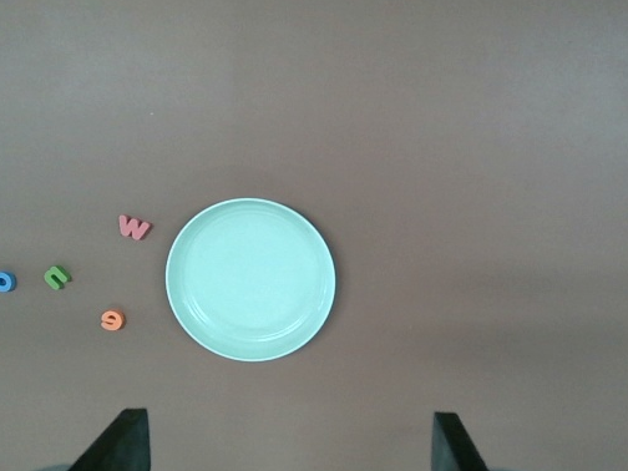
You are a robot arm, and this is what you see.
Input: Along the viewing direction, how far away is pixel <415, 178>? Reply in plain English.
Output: Measured from the camera, pixel <415, 178> is 56.5 centimeters away.
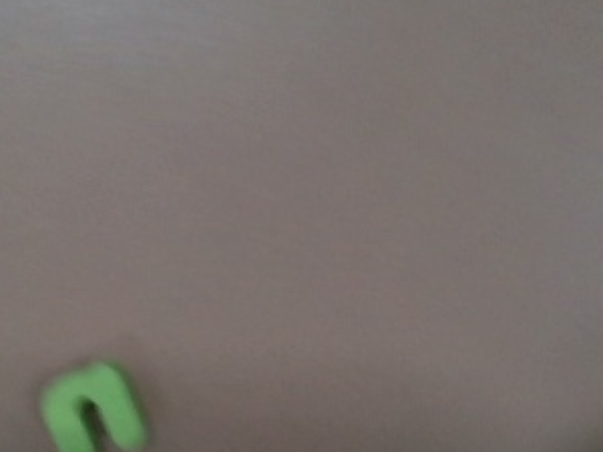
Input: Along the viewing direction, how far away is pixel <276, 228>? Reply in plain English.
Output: Measured from the camera, pixel <276, 228> is 21.2 centimeters away.
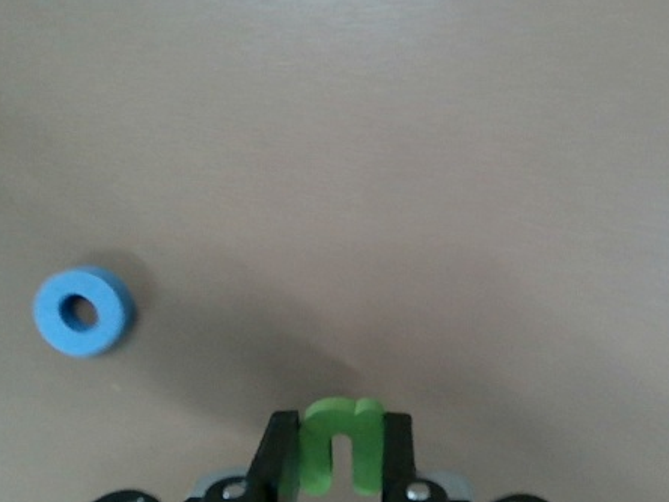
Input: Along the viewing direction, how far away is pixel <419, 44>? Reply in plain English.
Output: Measured from the camera, pixel <419, 44> is 16.1 centimeters away.
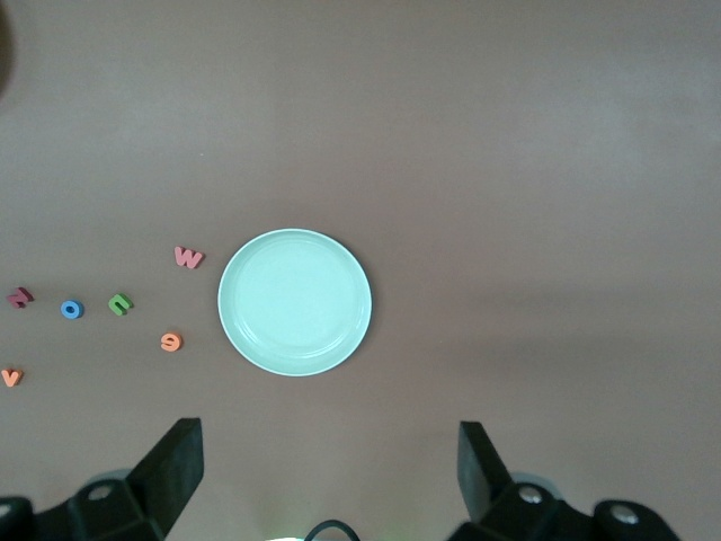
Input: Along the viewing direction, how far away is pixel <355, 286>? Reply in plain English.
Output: Measured from the camera, pixel <355, 286> is 57.5 centimeters away.
